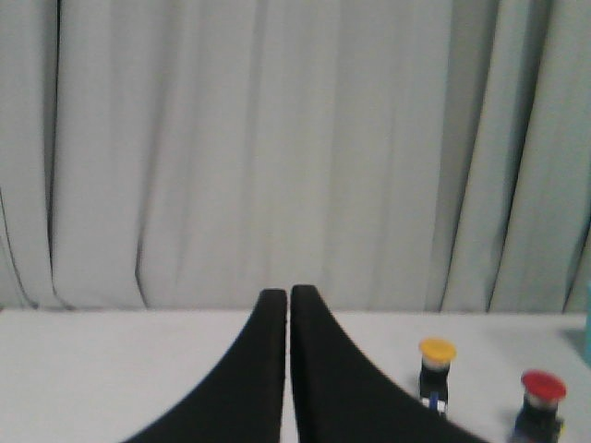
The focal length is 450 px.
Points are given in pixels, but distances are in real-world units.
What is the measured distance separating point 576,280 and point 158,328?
2.105 ft

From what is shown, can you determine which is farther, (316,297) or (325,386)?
(316,297)

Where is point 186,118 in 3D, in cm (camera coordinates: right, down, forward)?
(-14.7, -11.1, 60.9)

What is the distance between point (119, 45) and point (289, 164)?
26.4cm

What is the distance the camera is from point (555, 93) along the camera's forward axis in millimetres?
609

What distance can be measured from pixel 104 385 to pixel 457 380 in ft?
1.347

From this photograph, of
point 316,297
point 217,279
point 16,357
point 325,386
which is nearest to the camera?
point 325,386

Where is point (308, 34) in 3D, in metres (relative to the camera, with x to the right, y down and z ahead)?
(0.016, -0.214, 0.585)

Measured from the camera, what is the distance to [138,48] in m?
0.576

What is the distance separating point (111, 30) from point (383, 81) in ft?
1.154

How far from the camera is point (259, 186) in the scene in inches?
25.32

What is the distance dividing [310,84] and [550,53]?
1.041 ft

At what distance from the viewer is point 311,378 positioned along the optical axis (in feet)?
0.246

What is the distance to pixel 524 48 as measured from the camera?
607mm

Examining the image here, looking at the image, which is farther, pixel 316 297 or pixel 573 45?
pixel 573 45

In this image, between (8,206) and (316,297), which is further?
(8,206)

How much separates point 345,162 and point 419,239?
16.6 centimetres

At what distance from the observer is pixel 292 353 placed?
10.2cm

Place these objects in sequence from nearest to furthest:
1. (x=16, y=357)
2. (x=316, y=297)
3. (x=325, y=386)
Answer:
1. (x=325, y=386)
2. (x=316, y=297)
3. (x=16, y=357)

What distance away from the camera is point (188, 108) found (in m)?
0.605

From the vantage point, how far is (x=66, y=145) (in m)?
0.601

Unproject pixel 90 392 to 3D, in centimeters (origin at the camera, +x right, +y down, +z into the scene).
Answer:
(-22.6, 21.0, 50.0)

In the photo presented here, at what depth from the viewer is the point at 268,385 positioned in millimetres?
72
